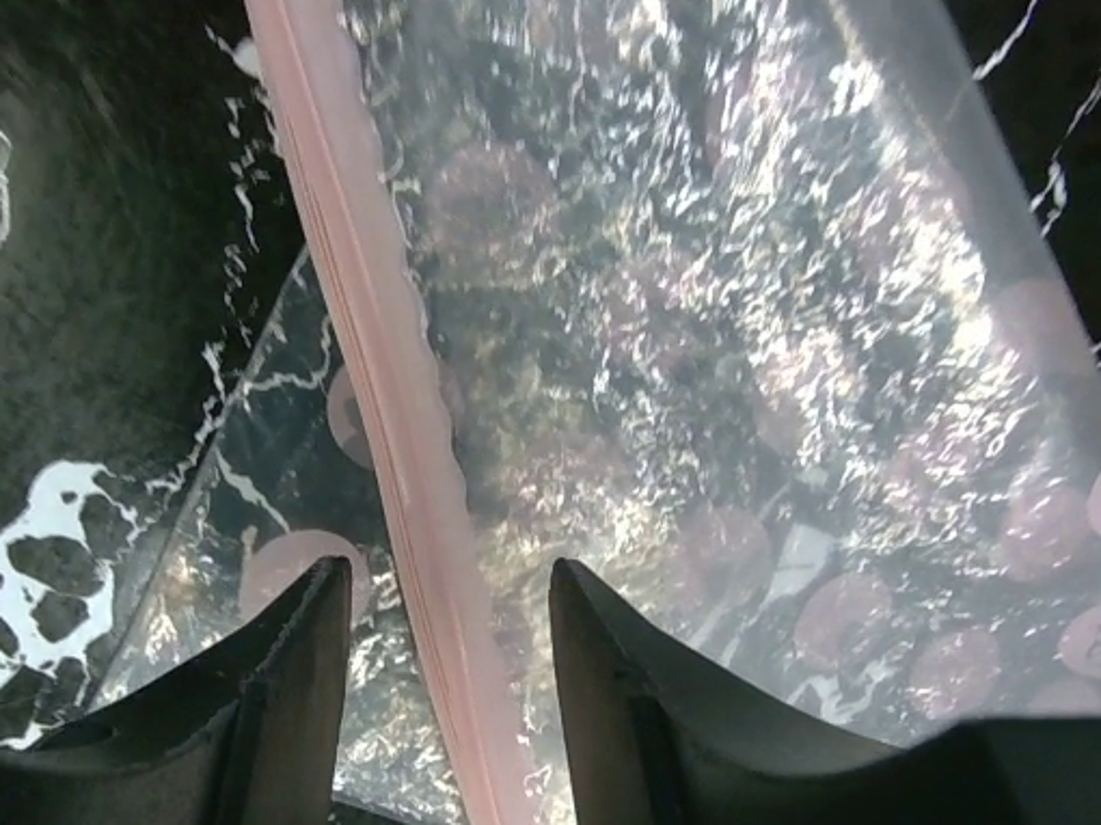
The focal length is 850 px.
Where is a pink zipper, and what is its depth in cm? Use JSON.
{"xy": [327, 130], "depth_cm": 14.8}
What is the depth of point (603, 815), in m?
0.10
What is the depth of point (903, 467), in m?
0.19
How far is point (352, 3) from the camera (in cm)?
14.3
